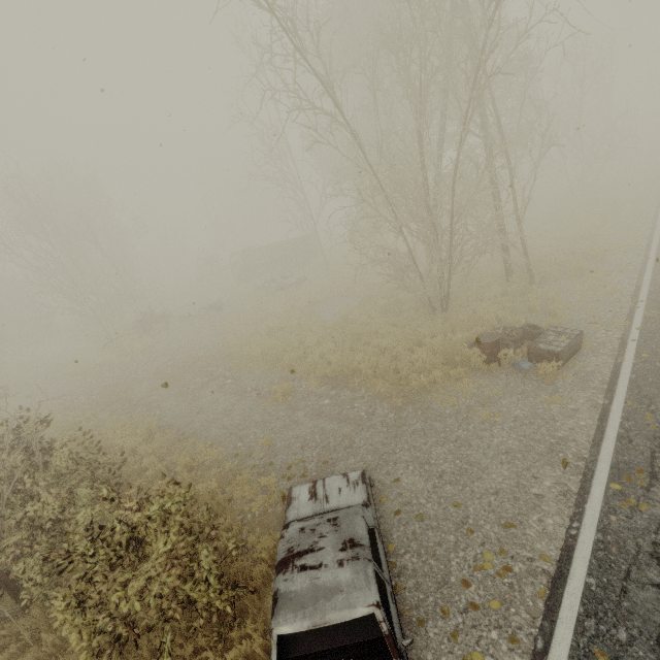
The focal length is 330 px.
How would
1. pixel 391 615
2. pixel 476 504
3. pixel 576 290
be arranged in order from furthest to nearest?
pixel 576 290
pixel 476 504
pixel 391 615

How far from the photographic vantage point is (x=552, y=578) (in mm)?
4562

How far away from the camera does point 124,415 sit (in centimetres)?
1309

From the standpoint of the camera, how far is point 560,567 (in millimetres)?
4609

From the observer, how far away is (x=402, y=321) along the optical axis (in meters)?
12.9

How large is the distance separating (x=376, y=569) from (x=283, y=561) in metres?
1.30

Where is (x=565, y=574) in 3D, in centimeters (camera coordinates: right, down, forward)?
(320, 333, 448)

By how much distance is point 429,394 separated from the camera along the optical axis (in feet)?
29.7

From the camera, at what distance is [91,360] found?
19.5 m

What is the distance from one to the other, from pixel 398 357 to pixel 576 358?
15.7 feet

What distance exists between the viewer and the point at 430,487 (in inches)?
251

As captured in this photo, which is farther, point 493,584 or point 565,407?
point 565,407

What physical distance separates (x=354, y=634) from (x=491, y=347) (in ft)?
23.0

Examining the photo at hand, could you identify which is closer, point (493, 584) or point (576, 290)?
point (493, 584)

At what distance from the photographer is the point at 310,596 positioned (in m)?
4.09

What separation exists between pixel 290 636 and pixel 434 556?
2.41 meters

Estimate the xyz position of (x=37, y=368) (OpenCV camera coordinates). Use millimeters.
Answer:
(-20487, 2710, 23125)

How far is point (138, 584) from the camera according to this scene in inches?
172

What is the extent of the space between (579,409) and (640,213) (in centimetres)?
1681

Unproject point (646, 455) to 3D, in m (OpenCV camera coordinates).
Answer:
(5.37, 2.13, 5.60)

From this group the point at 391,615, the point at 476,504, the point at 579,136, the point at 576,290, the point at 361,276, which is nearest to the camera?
the point at 391,615

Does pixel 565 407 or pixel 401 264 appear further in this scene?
pixel 401 264

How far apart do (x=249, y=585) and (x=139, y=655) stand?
5.94 feet
